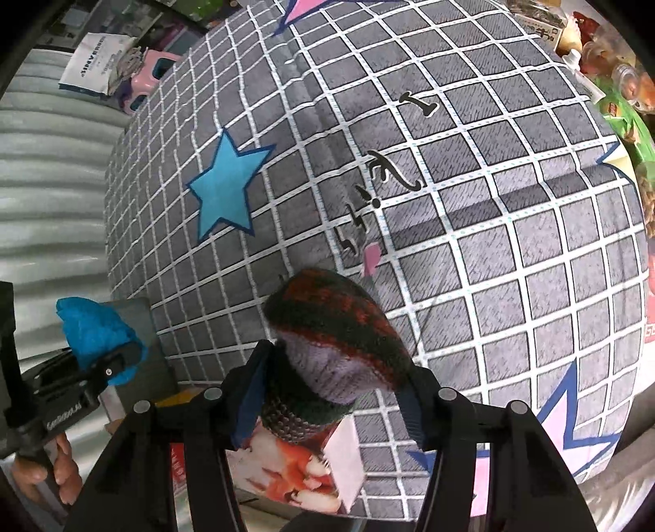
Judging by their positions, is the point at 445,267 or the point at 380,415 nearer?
the point at 445,267

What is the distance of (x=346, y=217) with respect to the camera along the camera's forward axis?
18.0 cm

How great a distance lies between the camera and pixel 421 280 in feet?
0.535

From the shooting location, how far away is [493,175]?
13.5 cm

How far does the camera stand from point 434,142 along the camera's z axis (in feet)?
0.491

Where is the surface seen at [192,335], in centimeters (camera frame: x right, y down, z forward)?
(-16.7, 6.7, 26.7)

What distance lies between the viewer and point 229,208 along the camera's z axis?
0.745 ft

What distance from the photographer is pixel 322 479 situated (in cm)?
13.7

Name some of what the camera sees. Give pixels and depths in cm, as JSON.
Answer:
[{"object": "rolled knitted sock", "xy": [339, 348], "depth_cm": 7.7}]

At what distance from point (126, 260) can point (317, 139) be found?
0.396m

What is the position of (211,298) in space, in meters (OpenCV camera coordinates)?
(-0.127, 0.020, 0.246)

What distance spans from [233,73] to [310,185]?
21.1 cm

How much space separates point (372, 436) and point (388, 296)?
0.413ft

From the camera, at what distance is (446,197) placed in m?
0.151

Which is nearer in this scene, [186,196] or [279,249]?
[279,249]

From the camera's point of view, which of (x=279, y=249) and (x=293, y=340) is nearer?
(x=293, y=340)

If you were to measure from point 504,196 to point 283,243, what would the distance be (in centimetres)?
17.3

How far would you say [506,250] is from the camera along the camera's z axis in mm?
137
